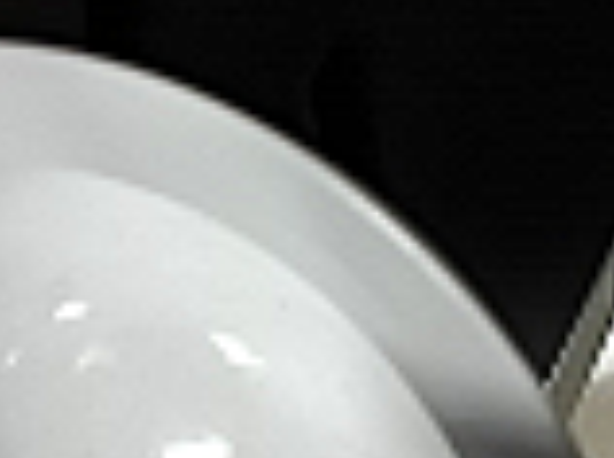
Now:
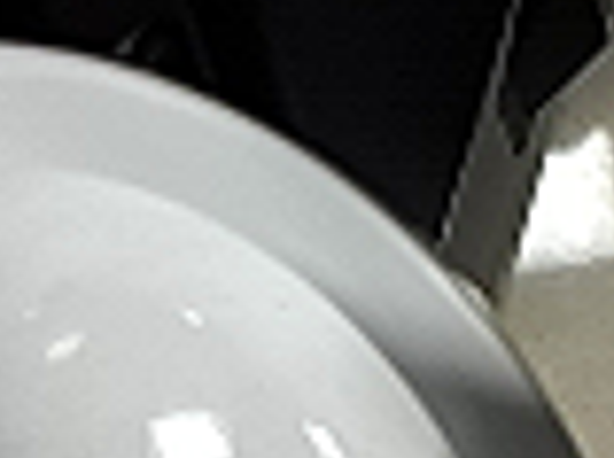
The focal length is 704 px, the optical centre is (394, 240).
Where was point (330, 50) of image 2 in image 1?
[446, 170]
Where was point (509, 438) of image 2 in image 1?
on the gripper
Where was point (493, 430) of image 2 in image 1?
on the gripper
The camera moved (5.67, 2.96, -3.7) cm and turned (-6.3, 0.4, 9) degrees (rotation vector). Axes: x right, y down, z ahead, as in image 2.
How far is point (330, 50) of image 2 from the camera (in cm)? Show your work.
In image 1: (446, 170)
Lens distortion: small
Without the rotation = (446, 170) rotated by (6.3, -0.4, -9) degrees = (424, 84)
Parallax in x = 424 - 330 = 94 px
Pixels from centre = 424 - 394 = 30 px
Depth = (focal length * move right - pixels from centre * move ahead) / parallax = (704 * 5.67 - 30 * (-3.7)) / 94 = (3991.68 - (-111)) / 94 = 4102.68 / 94 = 43.6 cm
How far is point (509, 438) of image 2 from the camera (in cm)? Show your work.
In image 1: it moves with the camera, so can't triangulate
Estimated depth ≈ 10.8 cm
